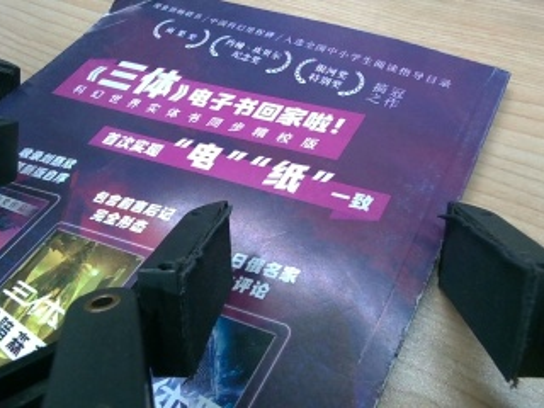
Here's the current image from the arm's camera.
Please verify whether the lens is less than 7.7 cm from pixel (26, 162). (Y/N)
N

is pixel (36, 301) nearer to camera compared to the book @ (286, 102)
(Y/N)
Y

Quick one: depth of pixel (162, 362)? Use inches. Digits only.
2.8

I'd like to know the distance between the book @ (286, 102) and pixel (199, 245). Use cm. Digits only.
8.4

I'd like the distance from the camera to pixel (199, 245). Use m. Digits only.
0.074

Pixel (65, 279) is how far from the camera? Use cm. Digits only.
11.7

